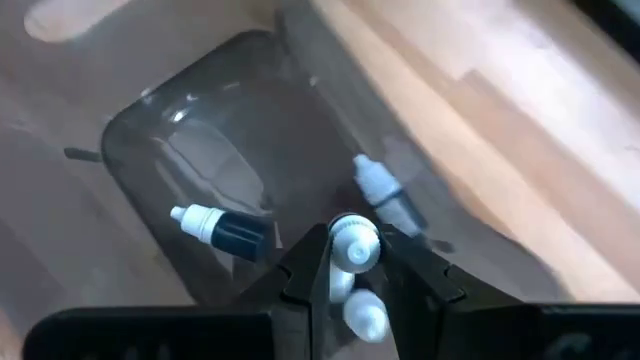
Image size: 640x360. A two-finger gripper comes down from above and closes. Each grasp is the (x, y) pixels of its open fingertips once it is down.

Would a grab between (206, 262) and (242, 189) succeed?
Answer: Yes

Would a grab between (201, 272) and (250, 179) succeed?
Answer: Yes

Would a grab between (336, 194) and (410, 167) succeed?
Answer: Yes

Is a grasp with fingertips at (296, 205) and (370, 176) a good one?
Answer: No

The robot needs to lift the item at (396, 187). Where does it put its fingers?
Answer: [[350, 216], [411, 175]]

